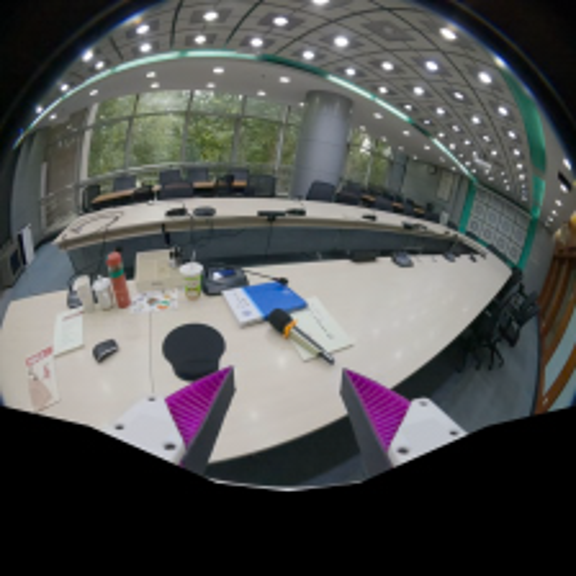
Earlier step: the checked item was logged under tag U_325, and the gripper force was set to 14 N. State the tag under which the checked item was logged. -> The checked item was logged under tag U_325.
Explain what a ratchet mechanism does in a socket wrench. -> It lets the wrench turn the fastener in one direction while swinging back freely in the other.
which of the cup @ (189,279) and the pale table @ (387,322) does the camera see from farther away -> Between the cup @ (189,279) and the pale table @ (387,322), the object deeper in the scene is the pale table.
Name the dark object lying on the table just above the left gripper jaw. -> A black mouse pad
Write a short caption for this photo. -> Gripper over a conference room table
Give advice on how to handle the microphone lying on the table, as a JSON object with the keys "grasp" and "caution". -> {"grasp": "Close the jaws gently around the middle of the handle", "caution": "Avoid squeezing the foam cover or dropping it"}
